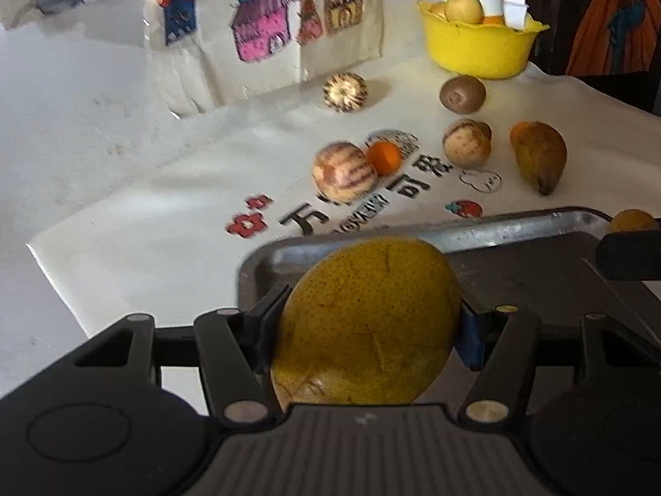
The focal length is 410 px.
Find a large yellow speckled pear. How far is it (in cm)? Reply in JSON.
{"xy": [368, 321], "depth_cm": 10.3}
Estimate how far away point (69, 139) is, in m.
0.287
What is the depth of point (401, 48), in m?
0.662
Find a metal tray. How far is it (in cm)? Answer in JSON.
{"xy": [556, 274], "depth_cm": 27.9}
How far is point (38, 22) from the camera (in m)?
0.223
